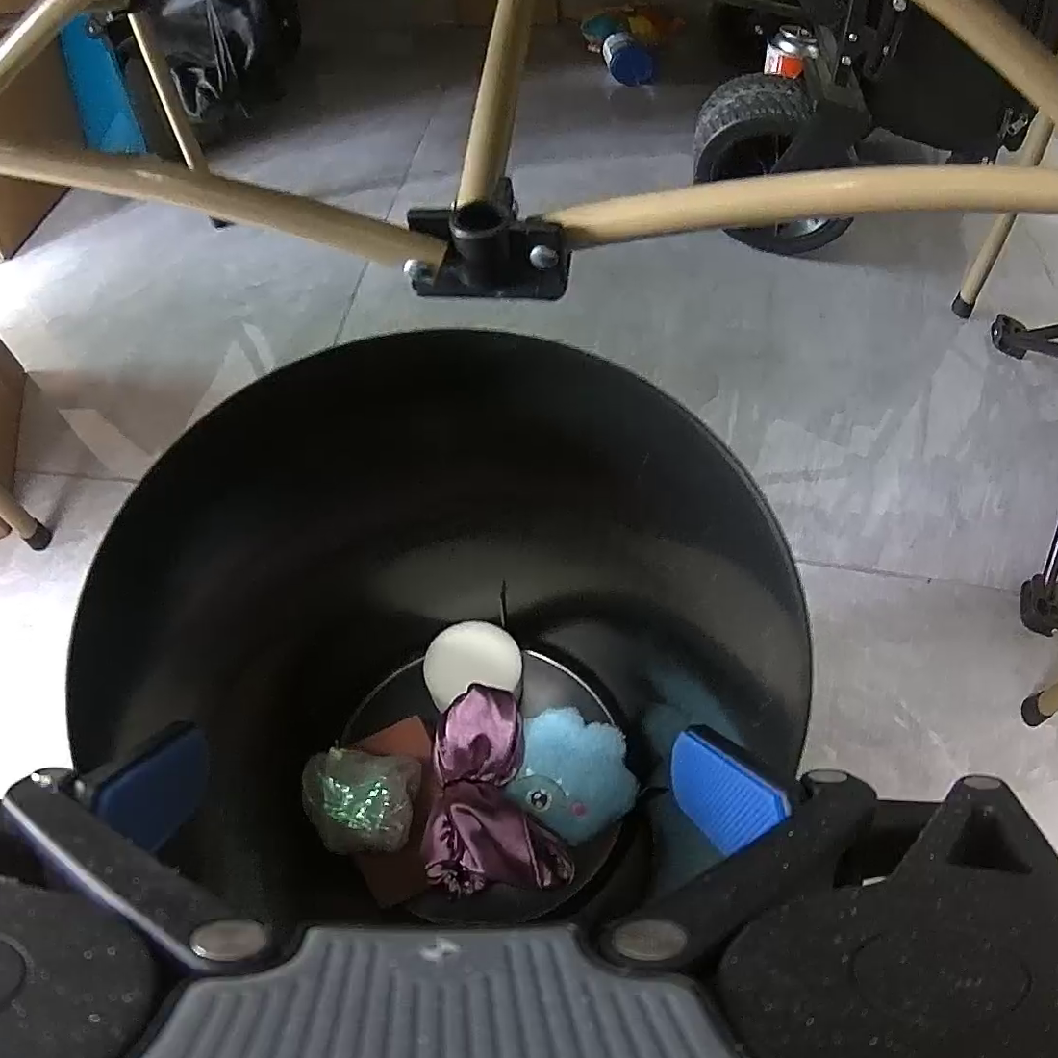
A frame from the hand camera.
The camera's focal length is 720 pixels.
Let me know whether the crumpled shiny plastic bag exceeds 3 centimetres in width. Yes or no? -> yes
Depth reading at the crumpled shiny plastic bag (centimetres)? No need to be exact. Say it as you would aloud. -> thirty-five centimetres
closer one? the black bin / the purple satin cloth -> the black bin
For this image, determine the depth of the blue plush toy. Use centimetres. No need to be exact. Say it as you would aloud. -> forty centimetres
